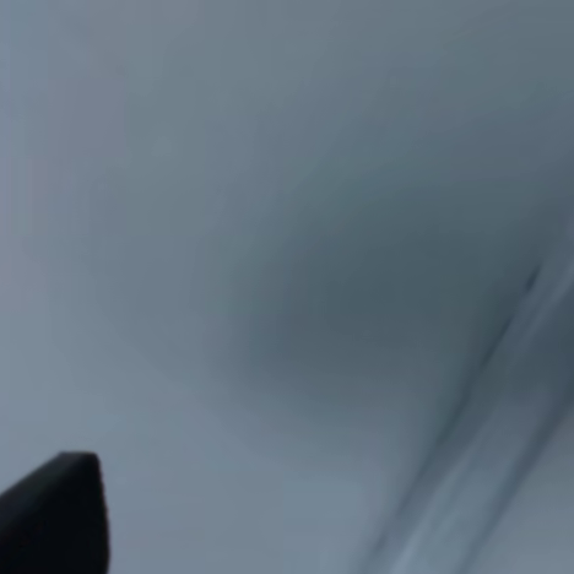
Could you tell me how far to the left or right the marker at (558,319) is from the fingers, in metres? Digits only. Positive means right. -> 0.031
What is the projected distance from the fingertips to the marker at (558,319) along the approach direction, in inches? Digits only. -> 0.9
